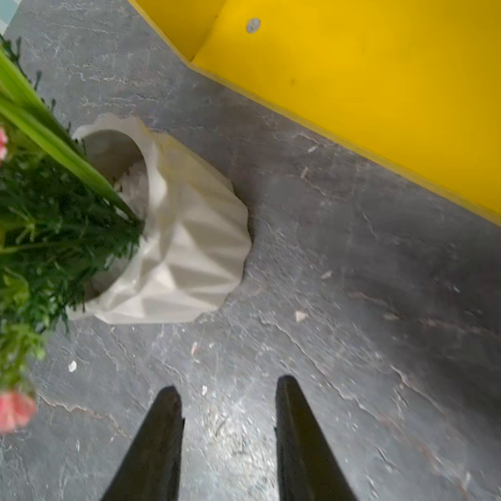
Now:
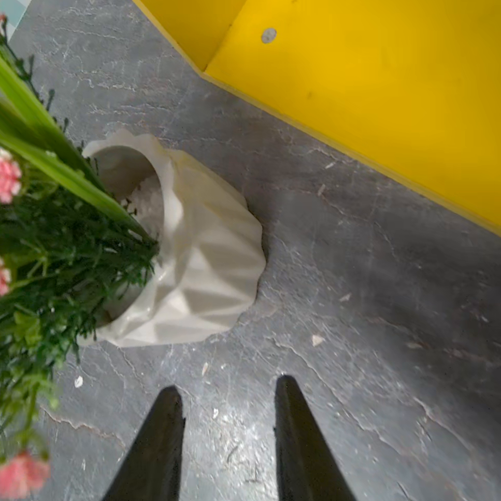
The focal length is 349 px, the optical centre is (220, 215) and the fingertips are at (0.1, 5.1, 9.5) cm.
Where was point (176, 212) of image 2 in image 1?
[160, 189]
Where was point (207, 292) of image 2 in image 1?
[193, 269]
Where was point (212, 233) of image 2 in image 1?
[197, 212]
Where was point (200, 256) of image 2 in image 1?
[184, 233]
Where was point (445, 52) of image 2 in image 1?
[419, 38]
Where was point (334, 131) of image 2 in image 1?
[316, 116]
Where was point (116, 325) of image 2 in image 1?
[104, 298]
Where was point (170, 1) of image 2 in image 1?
out of view
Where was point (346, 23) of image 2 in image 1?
[326, 11]
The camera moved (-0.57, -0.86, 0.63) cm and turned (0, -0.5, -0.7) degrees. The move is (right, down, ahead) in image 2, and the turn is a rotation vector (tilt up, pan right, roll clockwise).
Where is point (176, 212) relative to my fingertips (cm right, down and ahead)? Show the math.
In image 1: (160, 189)
Lens distortion: small, but non-square pixels can throw off triangulation
Depth ≈ 13.2 cm
Right of the camera = (x - centre x) · depth / focal length = (176 - 220) · 13.2 / 349 = -1.7 cm
Down from the camera = (y - centre y) · depth / focal length = (212 - 215) · 13.2 / 349 = -0.1 cm
Offset = (right, down, depth) - fingertips = (-1.7, -0.1, 13.2) - (0.1, 5.1, 9.5) = (-1.8, -5.2, 3.7) cm
Is that point where the fingertips would close? no
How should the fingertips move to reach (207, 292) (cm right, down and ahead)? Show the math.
In image 1: (193, 269)
Lens distortion: small
Without the rotation = (193, 269) rotated by (0, 0.5, 0.7) degrees = (195, 269)
Disparity in y = 269 - 292 = -23 px
Pixels from centre = 269 - 215 = 54 px
Depth = (focal length · move down - pixels from centre · move ahead) / disparity = (349 · (-0.86) - 54 · 0.63) / (-23) = (-300.14 - 34.02) / (-23) = -334.16 / (-23) = 14.5 cm
Right of the camera ≈ -0.5 cm
Down from the camera ≈ 3.0 cm
Offset = (right, down, depth) - fingertips = (-0.5, 3.0, 14.5) - (0.1, 5.1, 9.5) = (-0.6, -2.1, 5.0) cm
Is that point where the fingertips would close? no
